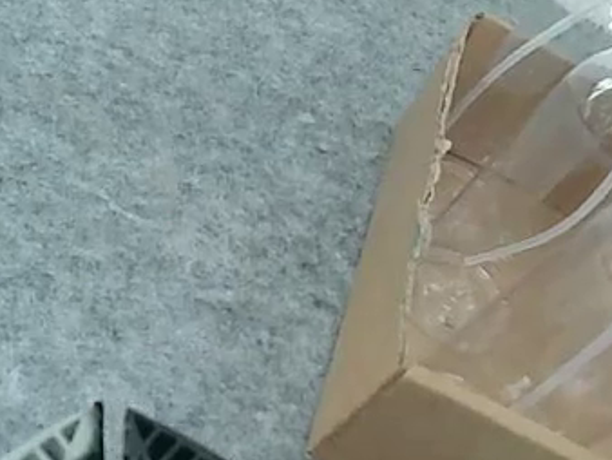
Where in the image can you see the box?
(384,383)

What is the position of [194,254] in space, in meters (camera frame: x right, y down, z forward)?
(-0.032, 0.007, 0.233)

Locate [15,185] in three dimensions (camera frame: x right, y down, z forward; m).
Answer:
(-0.080, -0.013, 0.221)

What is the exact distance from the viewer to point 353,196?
0.273m

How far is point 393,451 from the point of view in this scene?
0.200 m

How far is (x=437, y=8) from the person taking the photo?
361 mm

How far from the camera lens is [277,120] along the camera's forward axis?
0.918 feet

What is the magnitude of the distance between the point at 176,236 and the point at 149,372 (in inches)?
1.75

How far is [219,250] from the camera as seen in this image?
23.8 centimetres

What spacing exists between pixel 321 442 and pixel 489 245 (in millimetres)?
105

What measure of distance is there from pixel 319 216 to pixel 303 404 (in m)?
0.066

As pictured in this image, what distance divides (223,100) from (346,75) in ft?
0.184

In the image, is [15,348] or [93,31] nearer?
[15,348]

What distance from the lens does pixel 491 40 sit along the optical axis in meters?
0.291

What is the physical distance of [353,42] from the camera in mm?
324

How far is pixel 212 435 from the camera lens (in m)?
0.205

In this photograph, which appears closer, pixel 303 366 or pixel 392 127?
pixel 303 366
